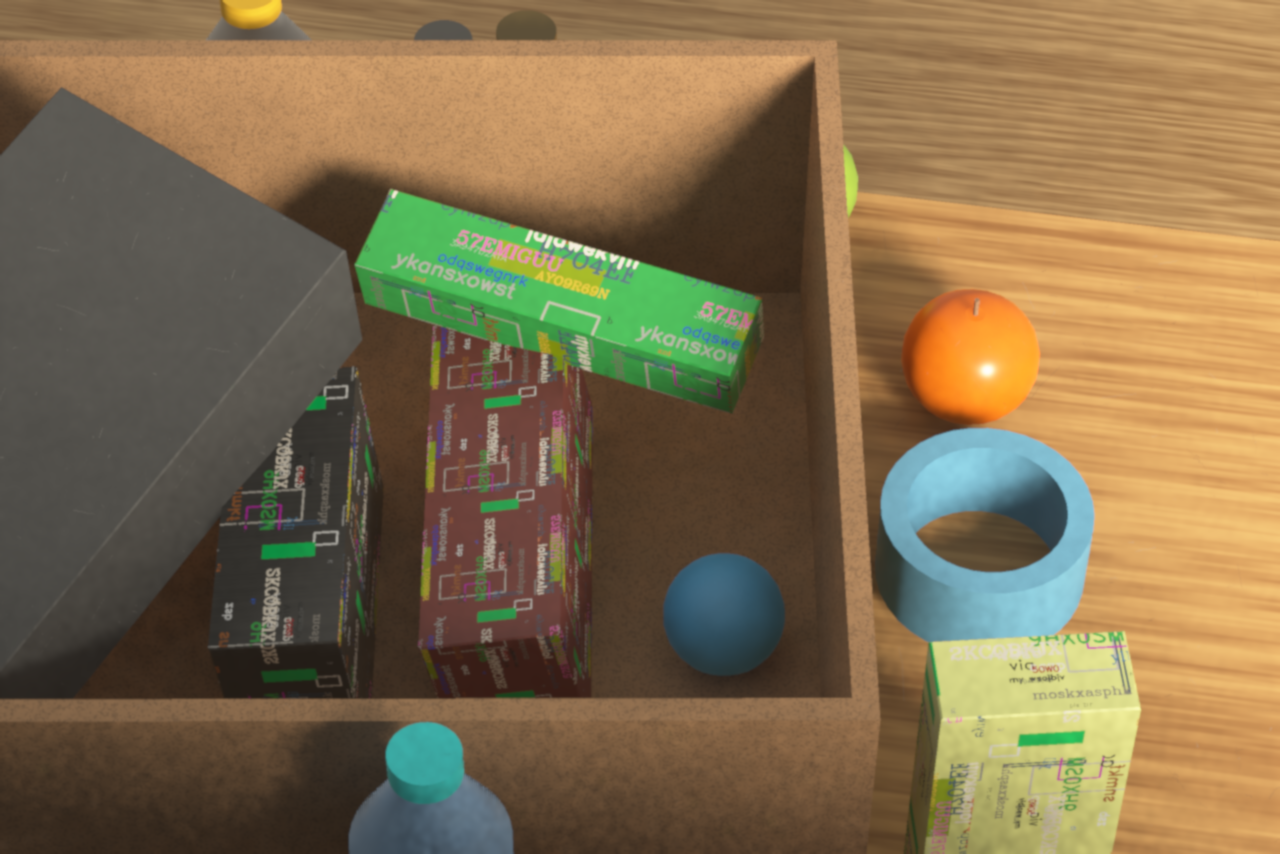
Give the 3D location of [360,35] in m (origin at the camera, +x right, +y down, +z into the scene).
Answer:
(-0.265, -0.371, 3.175)

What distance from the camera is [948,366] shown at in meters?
1.64

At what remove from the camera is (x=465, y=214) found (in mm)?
1594

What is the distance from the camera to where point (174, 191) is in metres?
1.52

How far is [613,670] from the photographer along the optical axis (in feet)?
5.17

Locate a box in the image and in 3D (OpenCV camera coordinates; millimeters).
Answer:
(303, 560), at (-151, 60, 1501)

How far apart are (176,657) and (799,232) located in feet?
1.26

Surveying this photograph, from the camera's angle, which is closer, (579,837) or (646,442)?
(579,837)

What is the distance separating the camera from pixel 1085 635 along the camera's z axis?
1383 mm

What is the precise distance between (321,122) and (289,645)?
297 millimetres

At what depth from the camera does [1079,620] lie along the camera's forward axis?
1.60 meters

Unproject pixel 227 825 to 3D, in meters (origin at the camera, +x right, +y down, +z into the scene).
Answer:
(-0.173, 0.168, 1.410)

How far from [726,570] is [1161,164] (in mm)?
1615

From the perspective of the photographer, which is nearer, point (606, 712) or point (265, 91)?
point (606, 712)

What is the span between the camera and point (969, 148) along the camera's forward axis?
3.08m

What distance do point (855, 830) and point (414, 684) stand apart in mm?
255

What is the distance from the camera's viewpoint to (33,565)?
56.25 inches

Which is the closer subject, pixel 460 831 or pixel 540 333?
pixel 460 831
